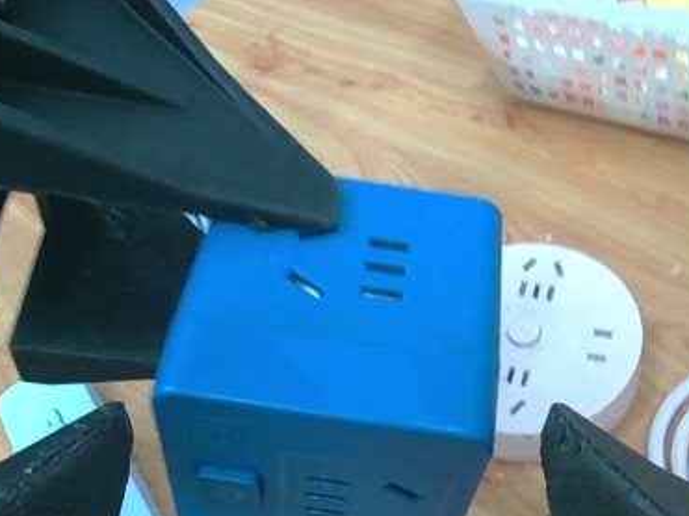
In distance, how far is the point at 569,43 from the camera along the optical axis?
40.0cm

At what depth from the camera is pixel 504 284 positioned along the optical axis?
14.55 inches

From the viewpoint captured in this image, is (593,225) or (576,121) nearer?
(593,225)

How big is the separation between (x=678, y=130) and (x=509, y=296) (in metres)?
0.14

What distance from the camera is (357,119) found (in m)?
0.51

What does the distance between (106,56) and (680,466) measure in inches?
10.57

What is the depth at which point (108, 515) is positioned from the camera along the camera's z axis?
0.441 ft

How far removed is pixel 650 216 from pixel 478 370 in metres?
0.31

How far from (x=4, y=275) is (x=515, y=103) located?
1.082ft

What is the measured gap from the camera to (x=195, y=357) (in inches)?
5.29

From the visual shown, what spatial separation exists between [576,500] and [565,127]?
14.72 inches

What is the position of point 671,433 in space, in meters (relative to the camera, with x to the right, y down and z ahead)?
(0.140, 0.075, 0.333)

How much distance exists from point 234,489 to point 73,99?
82 millimetres

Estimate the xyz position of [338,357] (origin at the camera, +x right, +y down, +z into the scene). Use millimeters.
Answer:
(-1, 17, 136)

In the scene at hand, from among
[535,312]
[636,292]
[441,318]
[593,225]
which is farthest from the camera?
[593,225]

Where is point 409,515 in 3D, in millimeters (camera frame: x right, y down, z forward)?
(12, 49, 148)

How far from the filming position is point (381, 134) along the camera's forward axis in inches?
19.55

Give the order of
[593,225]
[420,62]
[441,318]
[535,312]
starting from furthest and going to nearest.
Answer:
[420,62] → [593,225] → [535,312] → [441,318]

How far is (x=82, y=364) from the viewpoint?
20.7cm

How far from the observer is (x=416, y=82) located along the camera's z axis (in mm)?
519

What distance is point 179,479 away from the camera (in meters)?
0.15

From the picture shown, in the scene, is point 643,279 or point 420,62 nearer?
point 643,279

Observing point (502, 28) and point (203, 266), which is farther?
point (502, 28)
